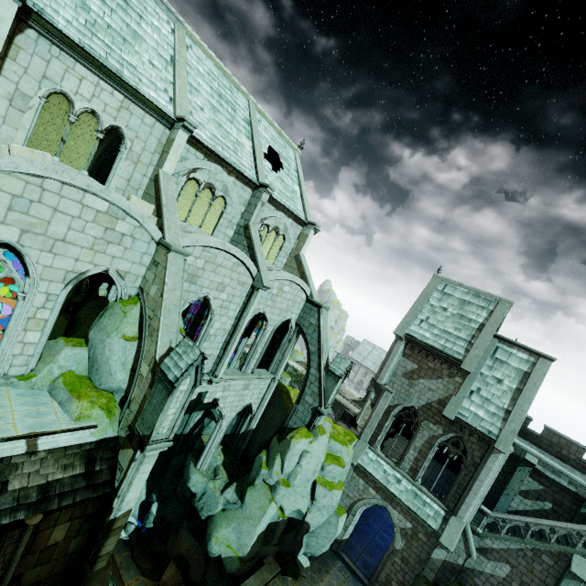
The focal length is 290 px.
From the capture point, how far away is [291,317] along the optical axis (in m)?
20.6

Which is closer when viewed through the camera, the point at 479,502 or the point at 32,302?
the point at 32,302

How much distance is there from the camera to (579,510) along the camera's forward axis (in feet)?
57.3

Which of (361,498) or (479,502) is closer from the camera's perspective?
(479,502)

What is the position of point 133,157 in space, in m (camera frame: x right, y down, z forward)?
(-7.07, -6.02, 12.97)

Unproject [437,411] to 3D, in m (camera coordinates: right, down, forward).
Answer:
(9.83, 8.08, 19.97)

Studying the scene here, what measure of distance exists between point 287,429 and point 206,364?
23.5 ft

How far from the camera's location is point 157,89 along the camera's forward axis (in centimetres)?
1323

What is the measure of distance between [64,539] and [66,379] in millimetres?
5064

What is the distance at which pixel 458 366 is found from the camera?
19609 mm

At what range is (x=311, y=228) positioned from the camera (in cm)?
2244

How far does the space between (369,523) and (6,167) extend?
32260 mm

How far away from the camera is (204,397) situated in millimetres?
17406

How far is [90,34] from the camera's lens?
36.3 ft

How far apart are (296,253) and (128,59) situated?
14371 millimetres

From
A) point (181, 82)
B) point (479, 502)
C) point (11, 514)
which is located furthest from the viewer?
point (479, 502)

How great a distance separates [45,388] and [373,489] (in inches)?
803

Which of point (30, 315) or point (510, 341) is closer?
point (30, 315)

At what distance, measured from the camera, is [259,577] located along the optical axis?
53.2 feet

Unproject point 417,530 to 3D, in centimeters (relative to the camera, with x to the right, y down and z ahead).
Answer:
(791, 1504, 1855)

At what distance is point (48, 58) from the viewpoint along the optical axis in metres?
10.1

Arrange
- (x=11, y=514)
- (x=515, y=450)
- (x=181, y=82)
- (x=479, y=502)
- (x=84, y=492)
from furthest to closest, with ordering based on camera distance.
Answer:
1. (x=515, y=450)
2. (x=479, y=502)
3. (x=181, y=82)
4. (x=84, y=492)
5. (x=11, y=514)

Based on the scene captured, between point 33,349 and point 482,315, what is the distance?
24.8 metres
